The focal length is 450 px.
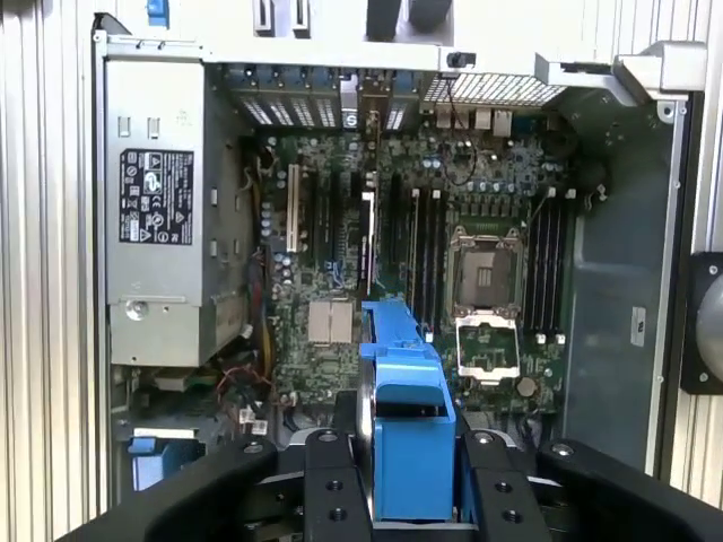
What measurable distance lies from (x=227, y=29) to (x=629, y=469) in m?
0.503

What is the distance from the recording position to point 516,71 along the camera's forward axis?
0.973 ft

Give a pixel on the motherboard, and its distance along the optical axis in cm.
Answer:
(475, 283), 45.1 cm

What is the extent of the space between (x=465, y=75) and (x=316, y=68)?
0.103 m

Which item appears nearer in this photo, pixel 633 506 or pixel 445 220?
pixel 633 506

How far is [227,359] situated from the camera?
0.423 m

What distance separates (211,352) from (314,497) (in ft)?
0.901

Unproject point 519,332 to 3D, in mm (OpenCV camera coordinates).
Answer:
(161, 58, 458)

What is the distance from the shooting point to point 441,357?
0.460 meters

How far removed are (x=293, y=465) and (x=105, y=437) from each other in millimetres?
268

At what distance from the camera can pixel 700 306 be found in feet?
1.582

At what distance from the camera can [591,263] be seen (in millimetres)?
429

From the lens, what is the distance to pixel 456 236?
448 mm

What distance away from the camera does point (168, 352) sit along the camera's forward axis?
0.311 metres

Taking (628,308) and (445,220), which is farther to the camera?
(445,220)

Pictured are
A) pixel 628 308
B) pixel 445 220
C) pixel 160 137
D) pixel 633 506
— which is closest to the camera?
pixel 633 506

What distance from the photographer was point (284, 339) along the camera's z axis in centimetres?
45.5

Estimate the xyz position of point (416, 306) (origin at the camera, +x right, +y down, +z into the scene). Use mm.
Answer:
(54, 30, 450)
